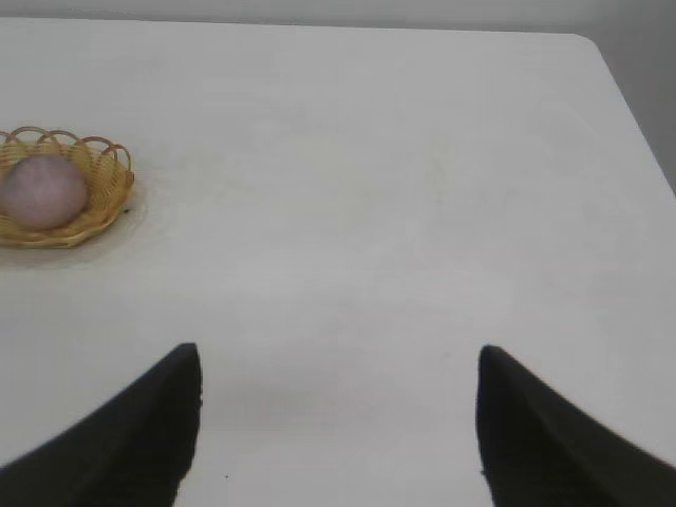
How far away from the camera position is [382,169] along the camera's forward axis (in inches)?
19.46

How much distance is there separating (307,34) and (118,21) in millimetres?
226

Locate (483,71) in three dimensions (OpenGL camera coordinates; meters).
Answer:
(0.157, 0.190, -0.603)

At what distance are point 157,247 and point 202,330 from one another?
88mm

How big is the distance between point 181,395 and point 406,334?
0.29m

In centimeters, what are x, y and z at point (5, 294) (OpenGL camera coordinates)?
(-24.2, -3.7, -39.4)

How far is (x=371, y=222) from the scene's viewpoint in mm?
451

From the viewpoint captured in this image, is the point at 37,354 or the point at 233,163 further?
the point at 233,163

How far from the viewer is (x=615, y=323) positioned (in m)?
0.39

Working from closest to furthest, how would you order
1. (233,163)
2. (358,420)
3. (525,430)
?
(525,430)
(358,420)
(233,163)

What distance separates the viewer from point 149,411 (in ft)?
0.30

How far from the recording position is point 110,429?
3.33 inches

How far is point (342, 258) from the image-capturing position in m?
0.42

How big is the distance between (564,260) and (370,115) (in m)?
0.23

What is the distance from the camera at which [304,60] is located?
1.991 ft

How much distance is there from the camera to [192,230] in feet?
1.44

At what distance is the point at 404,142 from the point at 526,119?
0.13 meters

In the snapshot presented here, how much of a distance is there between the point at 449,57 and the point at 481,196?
8.81 inches

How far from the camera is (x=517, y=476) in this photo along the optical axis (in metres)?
0.10

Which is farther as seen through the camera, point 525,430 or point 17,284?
point 17,284

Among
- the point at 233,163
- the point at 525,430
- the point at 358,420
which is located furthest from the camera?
the point at 233,163

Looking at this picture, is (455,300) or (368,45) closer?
(455,300)

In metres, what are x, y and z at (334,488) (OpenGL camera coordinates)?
(-0.004, -0.142, -0.313)
